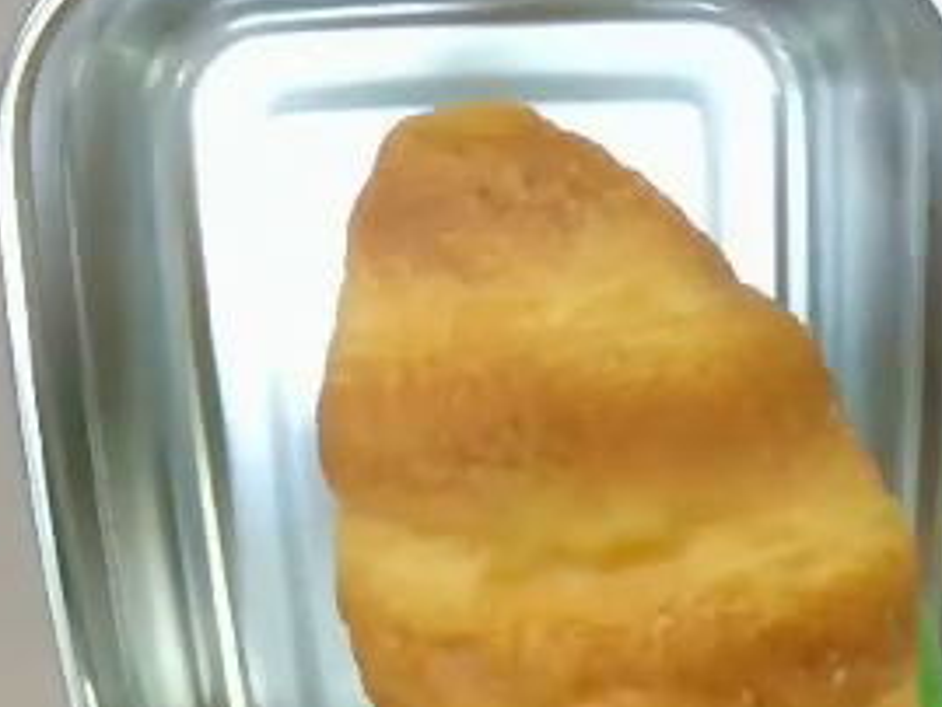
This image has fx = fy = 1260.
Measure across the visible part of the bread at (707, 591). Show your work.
Real size ~ 5.1 cm
Edge pixels: (350, 638), (923, 564)
Size in pixels = sqrt((923 - 350)**2 + (638 - 564)**2) = 578 px
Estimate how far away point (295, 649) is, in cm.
21.9
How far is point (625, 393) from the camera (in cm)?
10.1
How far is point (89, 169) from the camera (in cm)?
16.0
